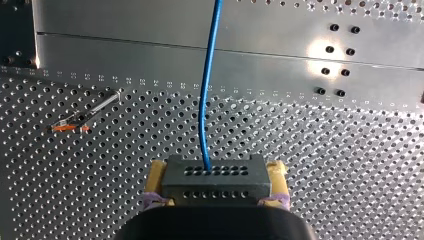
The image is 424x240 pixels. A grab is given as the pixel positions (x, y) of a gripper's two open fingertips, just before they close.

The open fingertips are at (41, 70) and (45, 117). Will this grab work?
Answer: No

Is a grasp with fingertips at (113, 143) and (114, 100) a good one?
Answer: No

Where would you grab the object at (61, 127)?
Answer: [[47, 117], [110, 121]]

